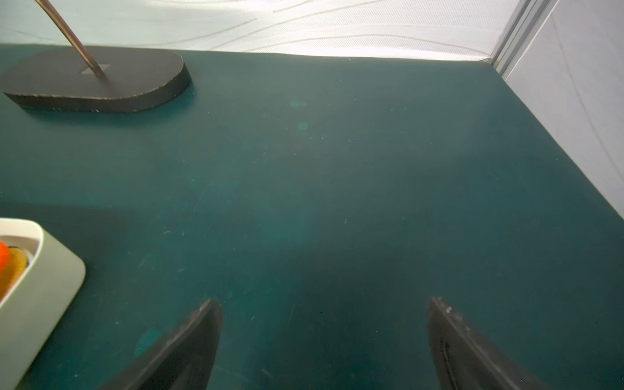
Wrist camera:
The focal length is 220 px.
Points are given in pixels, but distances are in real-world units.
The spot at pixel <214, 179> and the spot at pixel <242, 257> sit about 8.6 centimeters from each other.
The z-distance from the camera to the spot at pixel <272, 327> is 14.8 centimeters.
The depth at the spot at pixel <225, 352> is 13.9 centimeters.
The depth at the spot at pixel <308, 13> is 35.0 centimeters.
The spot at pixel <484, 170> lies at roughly 24.1 centimeters from the camera.
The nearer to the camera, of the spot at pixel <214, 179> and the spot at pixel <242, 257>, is the spot at pixel <242, 257>.
